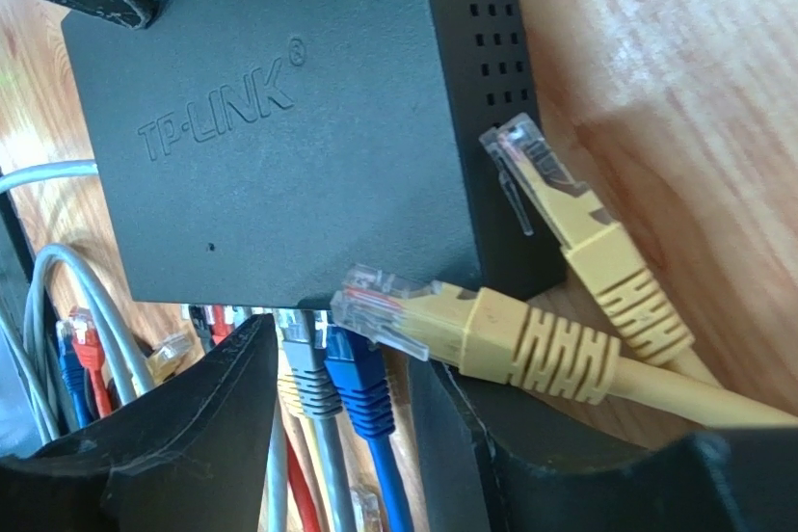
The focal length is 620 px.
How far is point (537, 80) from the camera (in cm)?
11.3
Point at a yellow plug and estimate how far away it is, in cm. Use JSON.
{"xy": [602, 256], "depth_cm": 9.3}
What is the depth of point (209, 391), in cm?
9.6
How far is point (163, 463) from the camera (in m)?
0.065
